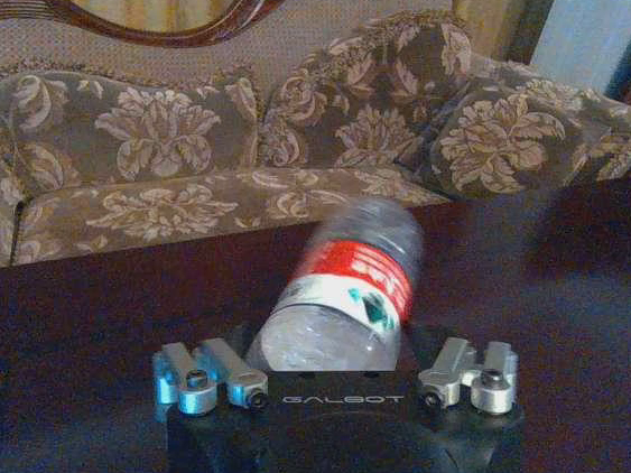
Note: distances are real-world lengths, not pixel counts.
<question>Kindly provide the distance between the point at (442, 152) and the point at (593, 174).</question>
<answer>About 371 millimeters</answer>
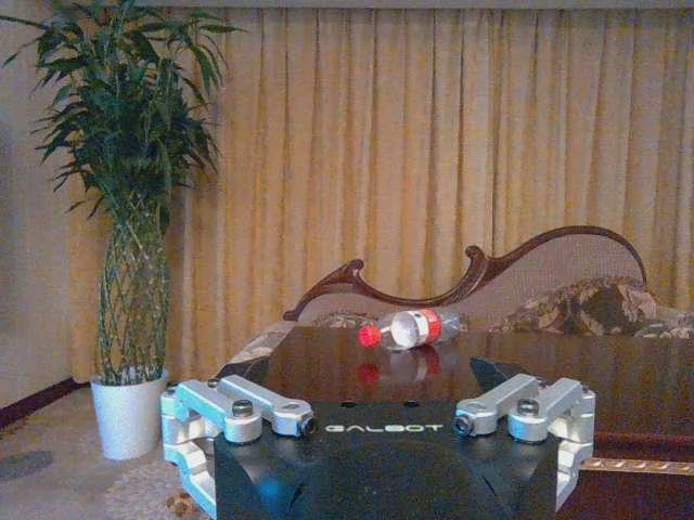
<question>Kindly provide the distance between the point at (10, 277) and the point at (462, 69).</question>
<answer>About 2729 millimeters</answer>
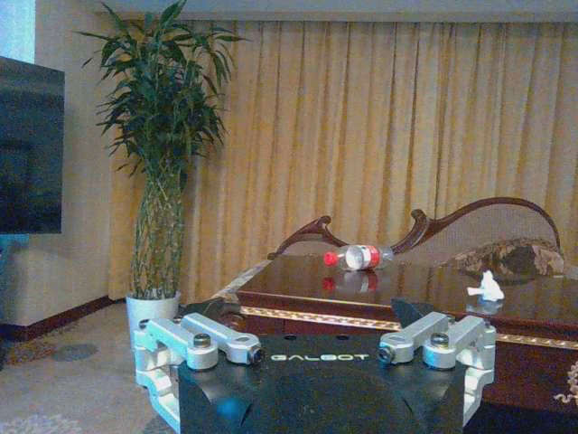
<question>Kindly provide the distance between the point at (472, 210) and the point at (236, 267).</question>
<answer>About 1745 millimeters</answer>
